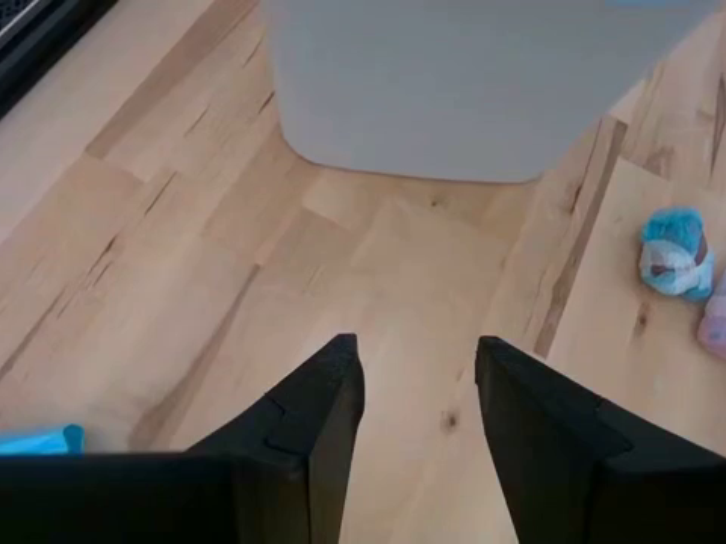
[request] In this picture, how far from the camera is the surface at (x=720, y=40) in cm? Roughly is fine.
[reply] Approx. 40 cm
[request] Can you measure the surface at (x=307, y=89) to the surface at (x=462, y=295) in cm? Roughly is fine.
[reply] Approx. 15 cm
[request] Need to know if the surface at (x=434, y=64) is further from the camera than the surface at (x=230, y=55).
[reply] No
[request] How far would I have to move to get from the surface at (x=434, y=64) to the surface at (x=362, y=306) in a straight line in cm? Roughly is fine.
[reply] Approx. 14 cm
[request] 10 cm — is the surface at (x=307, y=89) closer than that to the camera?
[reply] No
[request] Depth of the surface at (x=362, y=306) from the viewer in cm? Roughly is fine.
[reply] Approx. 29 cm
